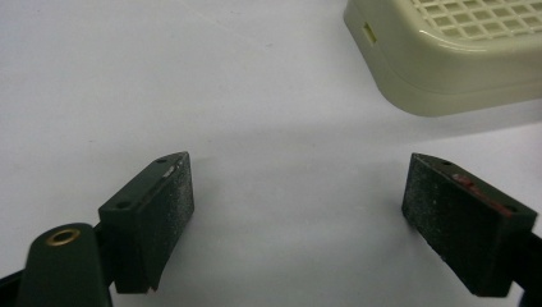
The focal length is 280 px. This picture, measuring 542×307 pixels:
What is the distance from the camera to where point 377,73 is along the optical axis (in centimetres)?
12.8

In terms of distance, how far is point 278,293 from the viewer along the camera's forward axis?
0.088 metres

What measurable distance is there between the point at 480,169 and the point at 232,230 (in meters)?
0.099

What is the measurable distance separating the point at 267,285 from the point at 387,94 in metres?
0.094

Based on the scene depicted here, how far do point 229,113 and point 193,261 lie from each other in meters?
0.062

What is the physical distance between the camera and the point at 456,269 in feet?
0.230

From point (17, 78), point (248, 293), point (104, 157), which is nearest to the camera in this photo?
point (248, 293)

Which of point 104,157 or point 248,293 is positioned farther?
point 104,157

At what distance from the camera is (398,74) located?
115mm

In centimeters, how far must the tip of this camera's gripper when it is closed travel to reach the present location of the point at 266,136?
1.9

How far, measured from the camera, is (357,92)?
0.127m

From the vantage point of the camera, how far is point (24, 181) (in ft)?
0.352

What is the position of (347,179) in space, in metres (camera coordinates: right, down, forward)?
(0.029, 0.010, 0.107)

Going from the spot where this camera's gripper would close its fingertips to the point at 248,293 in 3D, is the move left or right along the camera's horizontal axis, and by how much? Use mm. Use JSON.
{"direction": "left", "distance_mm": 17}

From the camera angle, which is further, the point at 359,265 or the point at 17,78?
the point at 17,78

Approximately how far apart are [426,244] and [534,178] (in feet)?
0.179

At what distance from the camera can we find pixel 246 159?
0.366 ft

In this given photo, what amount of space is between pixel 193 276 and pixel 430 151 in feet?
0.334

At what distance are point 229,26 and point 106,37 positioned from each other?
6.5 centimetres

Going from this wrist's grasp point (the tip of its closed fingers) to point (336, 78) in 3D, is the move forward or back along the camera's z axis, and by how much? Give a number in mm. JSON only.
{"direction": "forward", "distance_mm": 18}

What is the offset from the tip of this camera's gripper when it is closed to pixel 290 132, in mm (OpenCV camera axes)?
(-1, -16, 4)

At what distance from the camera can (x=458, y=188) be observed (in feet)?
0.223

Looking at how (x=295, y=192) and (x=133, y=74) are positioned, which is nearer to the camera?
(x=295, y=192)

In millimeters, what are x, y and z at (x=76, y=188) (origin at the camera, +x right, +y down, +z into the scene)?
(-75, 13, 106)

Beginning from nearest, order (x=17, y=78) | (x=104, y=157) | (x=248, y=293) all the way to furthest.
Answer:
(x=248, y=293) < (x=104, y=157) < (x=17, y=78)

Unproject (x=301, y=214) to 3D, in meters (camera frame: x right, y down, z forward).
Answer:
(0.011, 0.022, 0.101)

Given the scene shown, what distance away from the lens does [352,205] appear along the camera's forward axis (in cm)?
10.2
